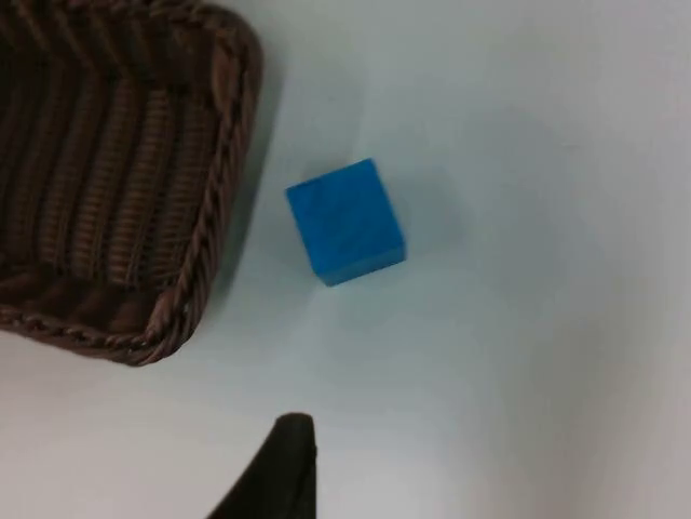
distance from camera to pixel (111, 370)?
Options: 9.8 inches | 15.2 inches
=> 15.2 inches
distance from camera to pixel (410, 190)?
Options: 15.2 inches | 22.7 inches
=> 15.2 inches
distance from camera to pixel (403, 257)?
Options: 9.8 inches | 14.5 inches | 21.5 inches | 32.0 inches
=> 14.5 inches
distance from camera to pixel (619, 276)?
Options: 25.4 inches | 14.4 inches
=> 14.4 inches
